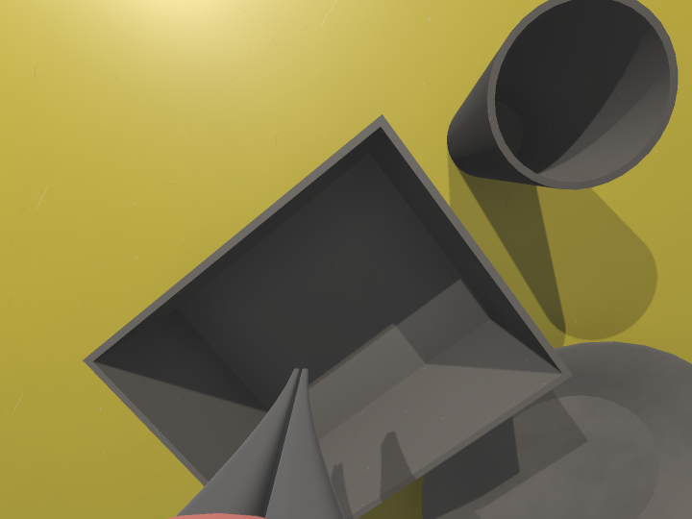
Q1. Can you tell how far the bin at pixel (342, 322) is from the camera, in inches?
A1. 9.9 inches

Q2. Tell me whether the cup at pixel (569, 97) is closer to the camera than the plate at pixel (581, 446). (Y/N)
A2. Y

Q3. Would pixel (316, 382) be more than 7.5 inches from the camera in this shot? (Y/N)
A3. Y

